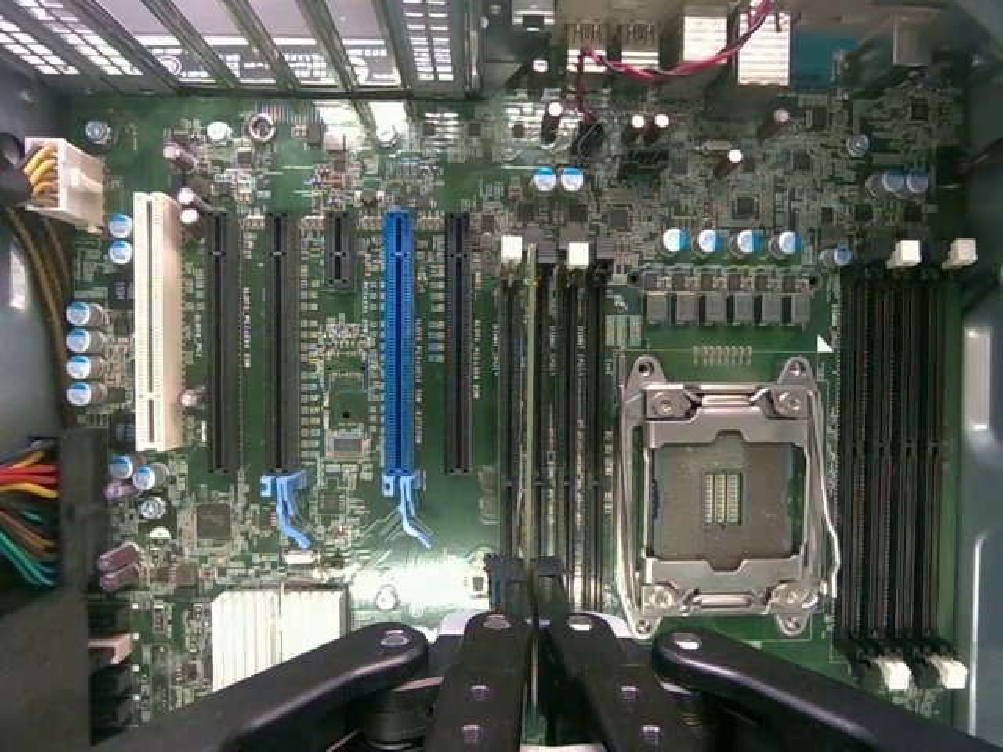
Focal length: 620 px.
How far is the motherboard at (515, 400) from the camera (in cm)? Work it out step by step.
Actual size ~ 31.8 cm
Edges: (72, 401), (956, 400)
Apparent size = sqrt((956 - 72)**2 + (401 - 400)**2) = 884 px
Depth = focal length * actual size / apparent size = 620 * 31.8 / 884 = 22.3 cm
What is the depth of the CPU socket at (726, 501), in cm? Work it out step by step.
Actual size ~ 8.3 cm
Edges: (724, 384), (728, 612)
Apparent size = sqrt((728 - 724)**2 + (612 - 384)**2) = 228 px
Depth = focal length * actual size / apparent size = 620 * 8.3 / 228 = 22.6 cm
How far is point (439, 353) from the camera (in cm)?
22.1
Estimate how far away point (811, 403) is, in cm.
22.3
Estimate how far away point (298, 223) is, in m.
0.218
